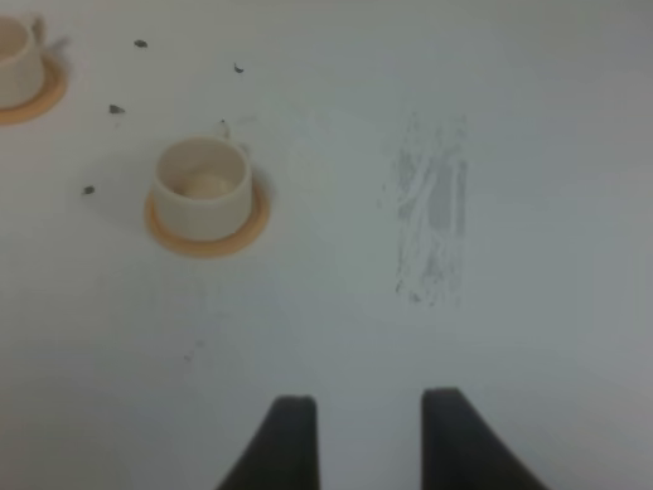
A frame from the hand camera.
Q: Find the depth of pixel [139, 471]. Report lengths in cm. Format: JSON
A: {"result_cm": 36.5}
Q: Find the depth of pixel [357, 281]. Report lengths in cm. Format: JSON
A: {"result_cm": 44.8}
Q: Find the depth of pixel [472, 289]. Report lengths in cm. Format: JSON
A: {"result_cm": 45.0}
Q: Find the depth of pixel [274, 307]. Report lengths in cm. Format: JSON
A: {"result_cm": 43.2}
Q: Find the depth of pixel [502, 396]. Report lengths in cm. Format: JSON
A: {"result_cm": 40.7}
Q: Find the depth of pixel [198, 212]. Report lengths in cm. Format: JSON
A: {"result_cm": 42.9}
